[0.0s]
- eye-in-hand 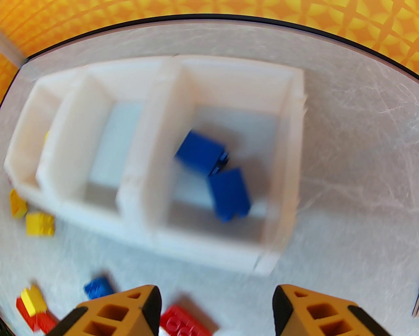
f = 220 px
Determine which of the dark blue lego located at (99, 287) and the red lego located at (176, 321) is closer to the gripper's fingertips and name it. The red lego.
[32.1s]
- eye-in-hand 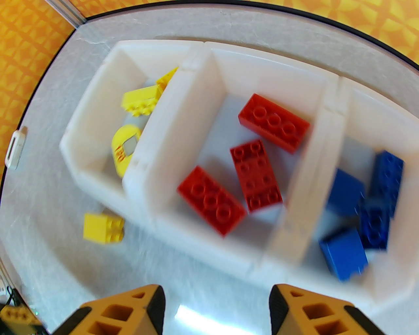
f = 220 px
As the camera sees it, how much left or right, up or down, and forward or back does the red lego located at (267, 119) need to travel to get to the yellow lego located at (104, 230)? 171 mm left, 112 mm down, 18 mm forward.
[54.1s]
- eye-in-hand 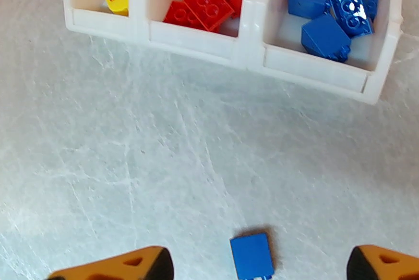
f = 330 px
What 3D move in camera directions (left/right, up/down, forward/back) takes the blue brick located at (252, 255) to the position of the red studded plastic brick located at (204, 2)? 47 mm left, 226 mm up, 67 mm forward.
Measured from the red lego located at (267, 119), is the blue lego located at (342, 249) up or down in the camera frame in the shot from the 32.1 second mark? Down.
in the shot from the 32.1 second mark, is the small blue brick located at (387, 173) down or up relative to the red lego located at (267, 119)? Down.
